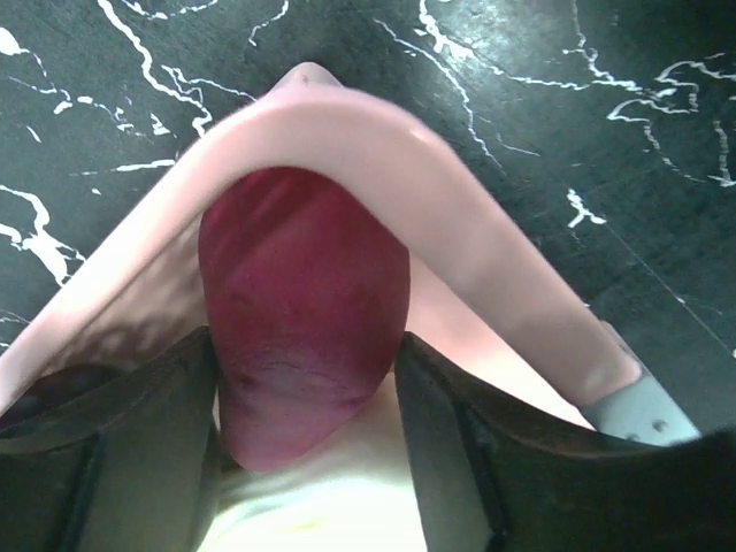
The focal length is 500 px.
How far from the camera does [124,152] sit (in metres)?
0.133

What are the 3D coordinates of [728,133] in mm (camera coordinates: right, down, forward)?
(95, -37, 142)

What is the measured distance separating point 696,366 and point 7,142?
23.8cm

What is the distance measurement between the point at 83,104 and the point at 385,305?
0.097 meters

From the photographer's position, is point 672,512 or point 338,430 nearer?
point 672,512

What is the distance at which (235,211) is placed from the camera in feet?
0.331

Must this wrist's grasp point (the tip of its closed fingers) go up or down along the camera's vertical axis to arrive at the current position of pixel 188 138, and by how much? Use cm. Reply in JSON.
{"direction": "up", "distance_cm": 5.7}

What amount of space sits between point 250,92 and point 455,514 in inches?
4.24

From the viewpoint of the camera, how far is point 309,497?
0.494 ft

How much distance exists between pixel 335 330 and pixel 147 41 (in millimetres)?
86

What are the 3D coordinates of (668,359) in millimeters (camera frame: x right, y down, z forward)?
(106, 30, 188)

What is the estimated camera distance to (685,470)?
0.041m

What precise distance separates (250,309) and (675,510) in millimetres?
79

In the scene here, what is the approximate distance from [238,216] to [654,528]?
83mm

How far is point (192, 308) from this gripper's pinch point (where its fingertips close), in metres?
0.038

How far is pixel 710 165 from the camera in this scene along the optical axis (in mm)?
146

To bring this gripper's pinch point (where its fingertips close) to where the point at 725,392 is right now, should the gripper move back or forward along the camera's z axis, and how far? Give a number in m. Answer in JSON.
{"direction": "forward", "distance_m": 0.051}

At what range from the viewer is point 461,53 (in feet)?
0.412

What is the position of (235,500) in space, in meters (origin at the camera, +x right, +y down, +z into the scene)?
(-0.043, 0.073, 0.156)

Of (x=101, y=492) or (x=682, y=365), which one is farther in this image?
(x=682, y=365)

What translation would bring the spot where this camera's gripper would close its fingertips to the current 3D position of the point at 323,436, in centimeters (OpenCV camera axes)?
(0.7, 2.4, -1.6)

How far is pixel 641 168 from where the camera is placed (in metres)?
0.146

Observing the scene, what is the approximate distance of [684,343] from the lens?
0.604 ft

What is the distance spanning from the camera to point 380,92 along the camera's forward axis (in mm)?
129

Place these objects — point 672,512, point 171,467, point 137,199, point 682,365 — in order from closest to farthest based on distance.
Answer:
1. point 672,512
2. point 171,467
3. point 137,199
4. point 682,365

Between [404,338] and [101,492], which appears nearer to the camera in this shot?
[101,492]

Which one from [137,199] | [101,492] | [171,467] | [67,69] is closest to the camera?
[101,492]
